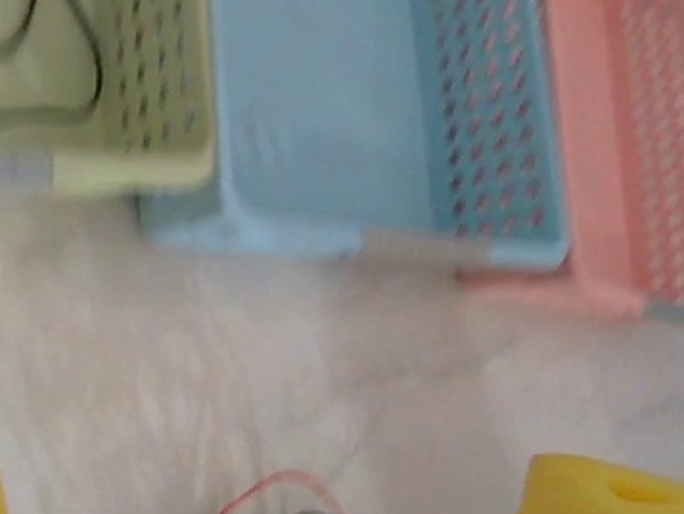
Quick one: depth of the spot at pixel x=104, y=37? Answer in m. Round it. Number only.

0.32

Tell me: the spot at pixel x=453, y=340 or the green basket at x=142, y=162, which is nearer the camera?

green basket at x=142, y=162

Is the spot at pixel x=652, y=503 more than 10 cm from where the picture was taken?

No.

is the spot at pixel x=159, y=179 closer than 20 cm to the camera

No.

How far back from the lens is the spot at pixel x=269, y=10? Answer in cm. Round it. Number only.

39

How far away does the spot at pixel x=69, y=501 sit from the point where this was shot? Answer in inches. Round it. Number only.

11

